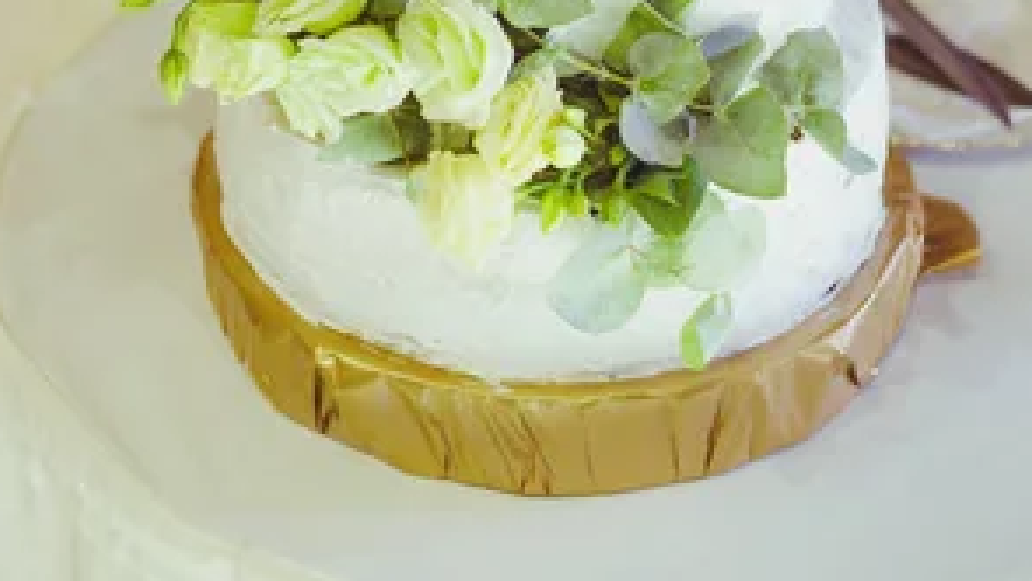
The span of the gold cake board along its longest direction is 0.29 metres.
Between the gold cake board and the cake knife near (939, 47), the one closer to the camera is the gold cake board.
